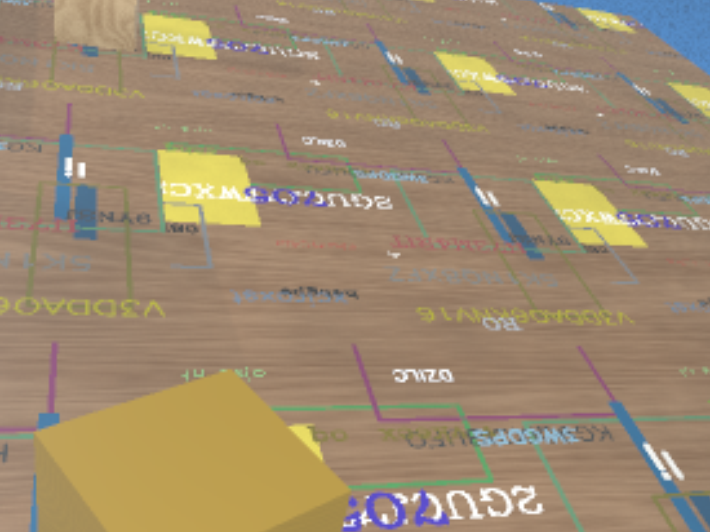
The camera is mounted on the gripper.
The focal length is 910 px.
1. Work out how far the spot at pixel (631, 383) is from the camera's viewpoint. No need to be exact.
Somewhere near 15 inches.
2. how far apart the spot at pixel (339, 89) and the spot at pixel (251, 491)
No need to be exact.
~17 inches
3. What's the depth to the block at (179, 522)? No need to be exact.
Its depth is about 8 inches.
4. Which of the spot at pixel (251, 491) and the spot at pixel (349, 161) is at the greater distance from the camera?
The spot at pixel (349, 161) is more distant.
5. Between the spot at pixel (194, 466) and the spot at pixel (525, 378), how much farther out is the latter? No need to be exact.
Estimated 6 inches.
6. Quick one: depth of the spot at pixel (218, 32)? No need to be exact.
26 inches, roughly.
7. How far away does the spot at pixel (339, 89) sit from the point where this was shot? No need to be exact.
Its depth is about 24 inches.
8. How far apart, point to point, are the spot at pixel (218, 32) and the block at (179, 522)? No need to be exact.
20 inches or so.
